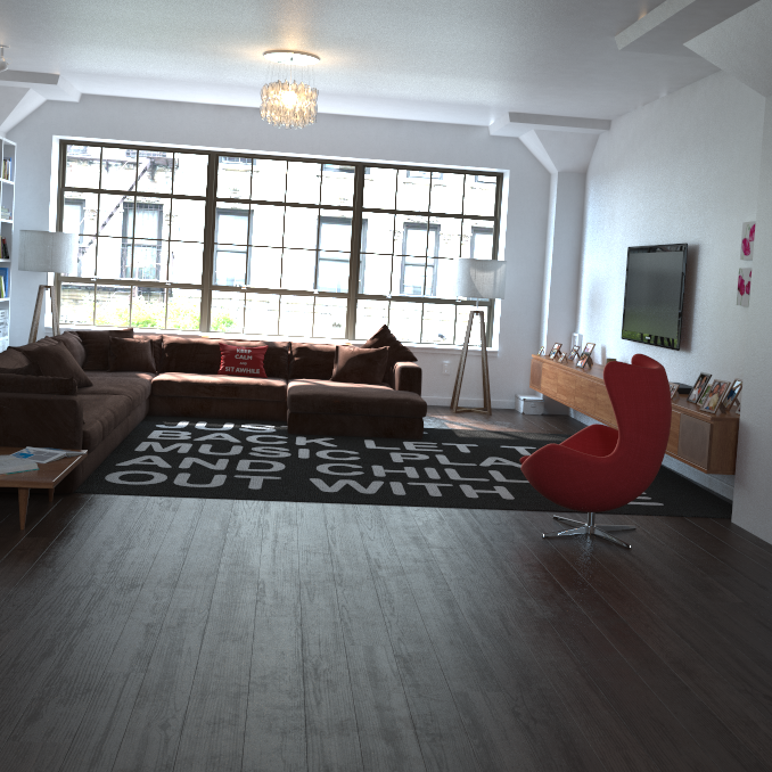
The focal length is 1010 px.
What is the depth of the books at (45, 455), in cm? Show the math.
Opposite edges: (19, 450), (84, 455)
Physical size: about 35.2 cm
Size in pixels = sqrt((84 - 19)^2 + (455 - 450)^2) = 65 px
Depth = focal length * physical size / size in pixels = 1010 * 35.2 / 65 = 547.0 cm
